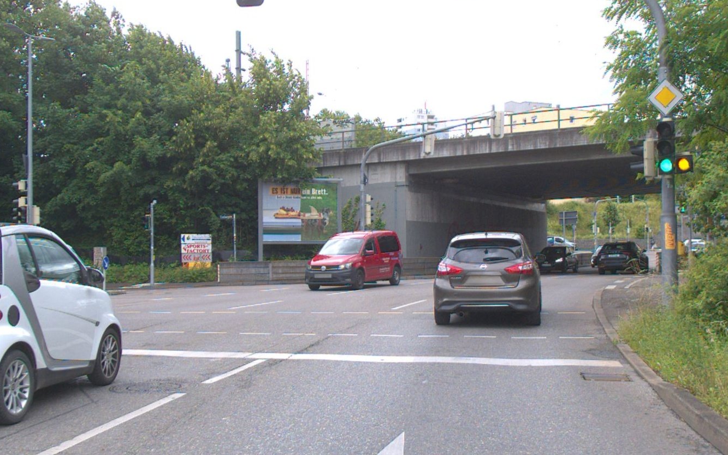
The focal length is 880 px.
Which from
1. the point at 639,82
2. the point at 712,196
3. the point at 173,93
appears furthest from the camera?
the point at 173,93

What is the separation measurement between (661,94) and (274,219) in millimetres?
27248

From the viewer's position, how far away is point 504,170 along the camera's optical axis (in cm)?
4472

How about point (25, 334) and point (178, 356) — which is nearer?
point (25, 334)

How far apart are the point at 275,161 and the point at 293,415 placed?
31.9 m

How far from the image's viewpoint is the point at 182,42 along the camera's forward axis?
43.7 meters

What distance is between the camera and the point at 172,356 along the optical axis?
36.1 ft

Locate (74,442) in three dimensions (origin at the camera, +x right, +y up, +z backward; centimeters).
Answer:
(-206, -146, -629)

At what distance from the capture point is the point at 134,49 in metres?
42.7

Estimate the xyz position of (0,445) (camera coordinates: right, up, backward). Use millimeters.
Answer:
(-2575, -1472, -6235)

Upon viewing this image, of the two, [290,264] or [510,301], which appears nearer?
[510,301]

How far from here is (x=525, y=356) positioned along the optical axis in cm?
1089

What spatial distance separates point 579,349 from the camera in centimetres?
1145

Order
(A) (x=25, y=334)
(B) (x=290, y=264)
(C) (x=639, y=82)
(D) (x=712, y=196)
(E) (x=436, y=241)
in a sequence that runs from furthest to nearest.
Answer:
1. (E) (x=436, y=241)
2. (B) (x=290, y=264)
3. (C) (x=639, y=82)
4. (D) (x=712, y=196)
5. (A) (x=25, y=334)

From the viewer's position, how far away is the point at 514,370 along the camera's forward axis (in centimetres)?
978

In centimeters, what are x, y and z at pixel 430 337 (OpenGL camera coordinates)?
(97, -153, -1286)

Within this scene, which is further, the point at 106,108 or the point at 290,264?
the point at 106,108

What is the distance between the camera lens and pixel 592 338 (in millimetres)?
12621

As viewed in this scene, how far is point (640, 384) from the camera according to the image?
8816mm

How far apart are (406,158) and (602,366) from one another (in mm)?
34372

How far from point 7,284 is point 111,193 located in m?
35.0

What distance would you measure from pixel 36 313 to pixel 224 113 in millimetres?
33620

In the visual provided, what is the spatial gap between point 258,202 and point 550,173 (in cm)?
1609
